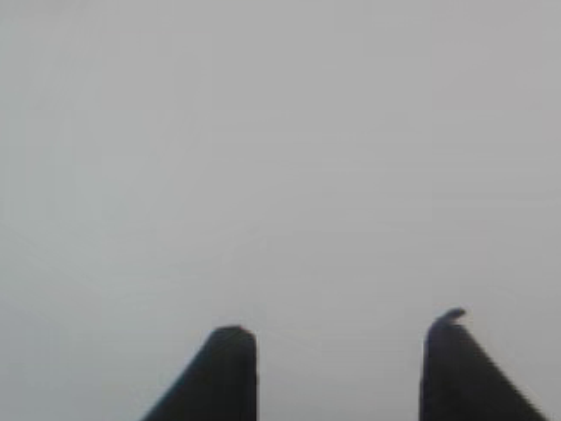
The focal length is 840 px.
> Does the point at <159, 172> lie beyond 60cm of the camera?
no
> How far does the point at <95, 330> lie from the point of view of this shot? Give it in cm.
35.4cm from the camera.
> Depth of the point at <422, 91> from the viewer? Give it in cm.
The camera is 36.7cm from the point at <422, 91>.
